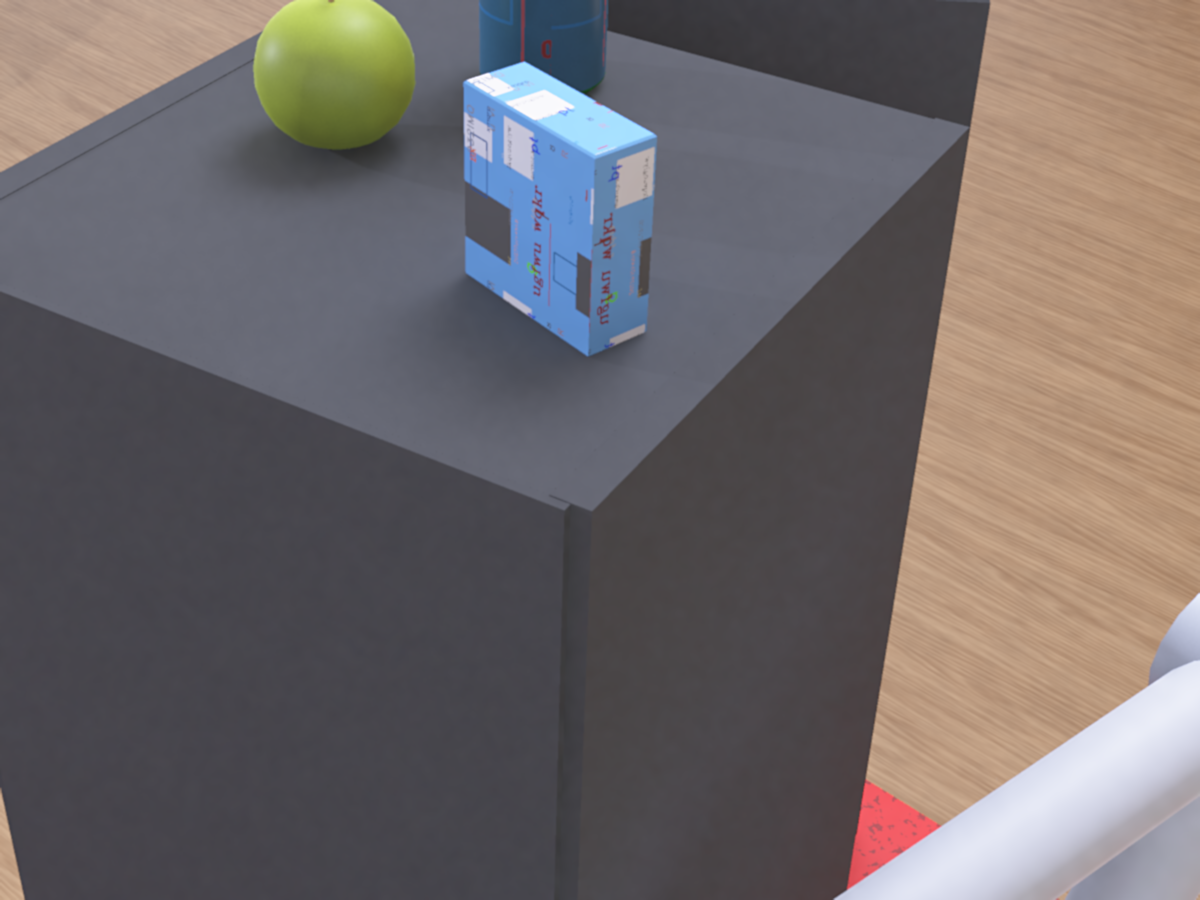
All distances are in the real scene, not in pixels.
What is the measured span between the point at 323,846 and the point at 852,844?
0.39 meters

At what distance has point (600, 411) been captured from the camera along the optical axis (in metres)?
0.61

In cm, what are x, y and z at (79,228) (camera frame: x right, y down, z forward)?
(-18.9, -8.0, 69.4)

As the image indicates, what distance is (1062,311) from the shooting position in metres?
2.91

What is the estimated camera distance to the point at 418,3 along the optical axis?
868mm

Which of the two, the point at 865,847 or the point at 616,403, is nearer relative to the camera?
the point at 616,403

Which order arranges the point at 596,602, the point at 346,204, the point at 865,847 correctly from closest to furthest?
1. the point at 596,602
2. the point at 346,204
3. the point at 865,847

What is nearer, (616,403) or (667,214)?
(616,403)

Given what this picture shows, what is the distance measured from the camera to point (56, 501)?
2.314 feet

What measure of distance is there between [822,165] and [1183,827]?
32.1cm

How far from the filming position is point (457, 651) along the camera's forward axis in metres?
0.63

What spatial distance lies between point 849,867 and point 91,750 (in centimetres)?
44.3

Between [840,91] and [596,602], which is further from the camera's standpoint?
[840,91]

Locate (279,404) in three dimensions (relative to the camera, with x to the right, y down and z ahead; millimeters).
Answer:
(-103, -15, 612)

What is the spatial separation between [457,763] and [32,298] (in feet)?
0.71

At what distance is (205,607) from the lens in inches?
27.18

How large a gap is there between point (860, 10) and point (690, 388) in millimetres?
345

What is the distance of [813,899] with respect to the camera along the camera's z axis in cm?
99.1

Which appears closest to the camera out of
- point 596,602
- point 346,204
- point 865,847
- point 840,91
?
point 596,602

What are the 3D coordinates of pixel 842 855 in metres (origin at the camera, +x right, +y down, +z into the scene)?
(0.129, 0.216, 1.018)

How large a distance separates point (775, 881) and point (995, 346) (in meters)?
2.01

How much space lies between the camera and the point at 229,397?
0.62 metres

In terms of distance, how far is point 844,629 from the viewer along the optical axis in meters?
0.87
